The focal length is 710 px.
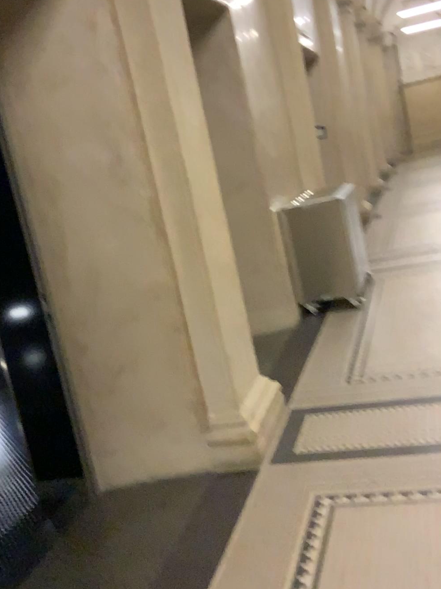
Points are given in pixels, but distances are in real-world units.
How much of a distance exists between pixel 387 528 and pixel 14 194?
230 centimetres

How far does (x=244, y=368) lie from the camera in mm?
3914

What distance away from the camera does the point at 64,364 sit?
369cm

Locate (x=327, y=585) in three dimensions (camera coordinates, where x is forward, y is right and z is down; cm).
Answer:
(265, 39, 105)

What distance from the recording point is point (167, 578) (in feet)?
9.47

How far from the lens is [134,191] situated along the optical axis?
3.51 metres

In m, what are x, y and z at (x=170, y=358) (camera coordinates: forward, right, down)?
(3.68, -0.26, 0.33)

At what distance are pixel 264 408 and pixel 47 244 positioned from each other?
1.47 metres

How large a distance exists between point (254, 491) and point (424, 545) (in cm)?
92

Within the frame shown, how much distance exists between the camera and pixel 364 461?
3.51 meters

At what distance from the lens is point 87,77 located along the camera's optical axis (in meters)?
3.39

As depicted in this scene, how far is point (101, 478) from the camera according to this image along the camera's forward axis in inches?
150

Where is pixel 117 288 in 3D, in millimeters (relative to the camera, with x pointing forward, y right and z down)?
(3598, -525, -33)

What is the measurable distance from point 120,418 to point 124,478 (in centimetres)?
33

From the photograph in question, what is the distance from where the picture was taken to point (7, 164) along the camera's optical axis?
346 cm

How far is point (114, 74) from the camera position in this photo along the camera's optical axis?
11.1ft
